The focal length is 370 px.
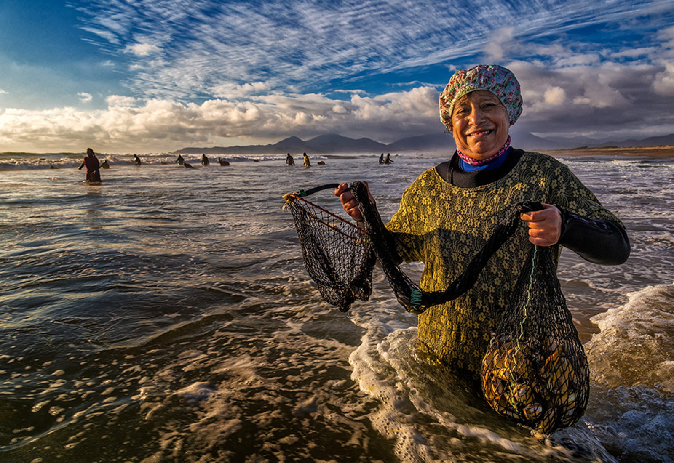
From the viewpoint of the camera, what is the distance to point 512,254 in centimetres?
226

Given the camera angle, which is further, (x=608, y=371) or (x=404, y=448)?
(x=608, y=371)

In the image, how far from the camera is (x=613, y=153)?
256 feet

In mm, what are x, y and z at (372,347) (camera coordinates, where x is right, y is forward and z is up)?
(344, 3633, -1139)

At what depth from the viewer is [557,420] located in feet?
6.35

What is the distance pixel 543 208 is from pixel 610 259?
48 cm

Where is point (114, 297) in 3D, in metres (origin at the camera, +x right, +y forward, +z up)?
(-2.80, 4.66, -0.83)

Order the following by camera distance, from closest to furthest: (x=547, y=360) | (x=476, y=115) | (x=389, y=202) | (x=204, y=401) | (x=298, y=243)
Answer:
(x=547, y=360) → (x=476, y=115) → (x=204, y=401) → (x=298, y=243) → (x=389, y=202)

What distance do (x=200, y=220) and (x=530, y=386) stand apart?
934 centimetres

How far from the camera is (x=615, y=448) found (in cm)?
232

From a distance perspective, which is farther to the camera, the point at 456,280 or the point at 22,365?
the point at 22,365

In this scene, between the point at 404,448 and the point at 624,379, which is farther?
the point at 624,379

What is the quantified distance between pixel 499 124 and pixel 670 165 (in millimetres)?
41953

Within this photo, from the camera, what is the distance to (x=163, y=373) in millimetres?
3105

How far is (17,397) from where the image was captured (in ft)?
9.01

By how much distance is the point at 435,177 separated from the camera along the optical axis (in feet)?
8.74

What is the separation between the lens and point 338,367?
3.29m

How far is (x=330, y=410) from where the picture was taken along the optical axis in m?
2.70

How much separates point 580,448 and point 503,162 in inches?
71.5

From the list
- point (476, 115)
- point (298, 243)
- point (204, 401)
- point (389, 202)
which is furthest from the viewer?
point (389, 202)

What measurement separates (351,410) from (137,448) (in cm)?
139

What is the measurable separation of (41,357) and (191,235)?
5.10 m

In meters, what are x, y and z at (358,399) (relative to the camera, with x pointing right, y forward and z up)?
(0.16, 2.83, -1.28)
